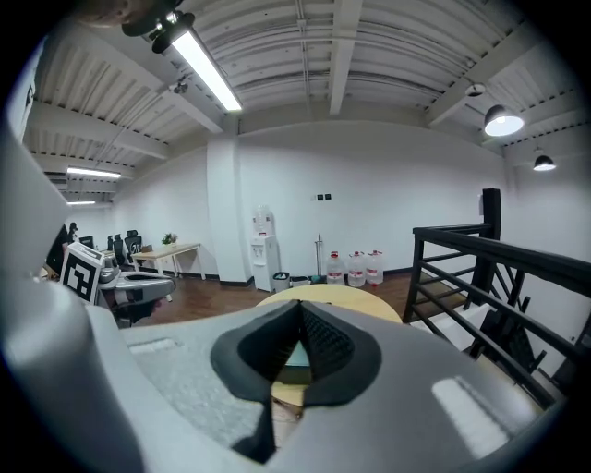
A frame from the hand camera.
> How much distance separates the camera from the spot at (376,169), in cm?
186.3
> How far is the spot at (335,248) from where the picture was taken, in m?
2.110
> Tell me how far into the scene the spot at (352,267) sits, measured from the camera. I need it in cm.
196.9
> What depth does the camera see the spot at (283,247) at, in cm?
218.0
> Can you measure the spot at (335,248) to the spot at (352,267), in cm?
37.6
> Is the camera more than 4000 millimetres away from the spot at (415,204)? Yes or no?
No.
